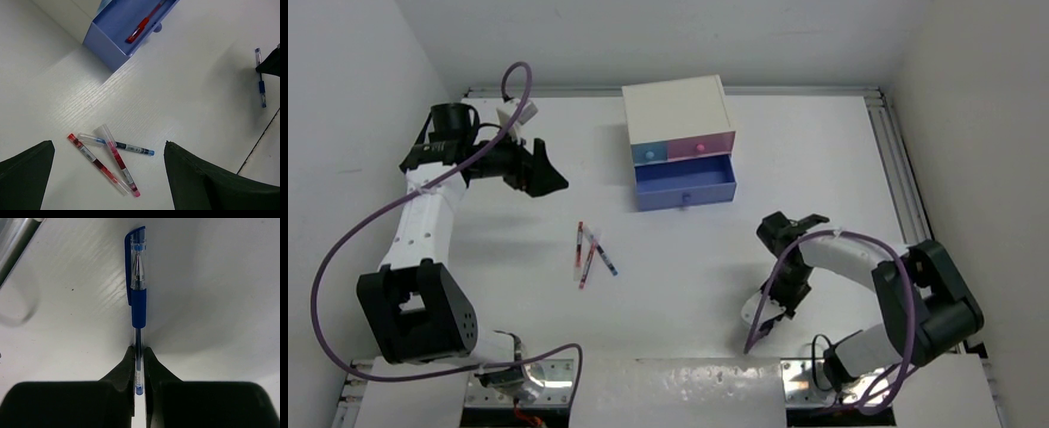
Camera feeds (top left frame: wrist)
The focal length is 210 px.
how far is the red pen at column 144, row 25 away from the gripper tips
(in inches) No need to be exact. Around 13 in, I'd say.
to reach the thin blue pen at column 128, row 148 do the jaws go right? yep
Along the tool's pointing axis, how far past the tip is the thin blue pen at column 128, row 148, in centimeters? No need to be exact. I'd say 12 cm.
